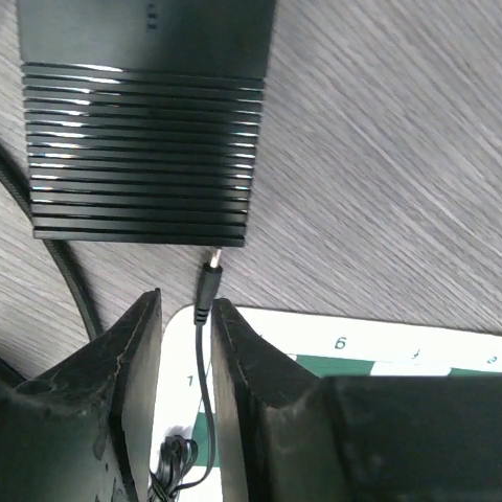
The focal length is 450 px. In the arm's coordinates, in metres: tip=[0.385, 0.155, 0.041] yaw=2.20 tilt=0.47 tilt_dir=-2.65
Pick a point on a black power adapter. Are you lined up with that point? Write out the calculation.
Black power adapter: at (143, 68)
Spot straight below the gripper: (178, 265)
Offset right in the image: about -0.009 m
Offset up in the image: about 0.072 m
Image right, in the arm's axes = (cos(yaw), sin(yaw)) = (cos(2.20), sin(2.20)) = (-0.589, 0.808)
Image up, in the arm's axes = (-sin(yaw), cos(yaw)) = (-0.808, -0.589)
Move = offset right * image right + offset up * image up = -0.009 * (-0.589, 0.808) + 0.072 * (-0.808, -0.589) = (-0.053, -0.050) m
New position = tip + move = (0.385, 0.155) + (-0.053, -0.050) = (0.332, 0.105) m
Distance to move = sqrt((-0.053)^2 + (-0.050)^2) = 0.073 m
Lined up (within 0.02 m)? 0.073 >= 0.02, so no
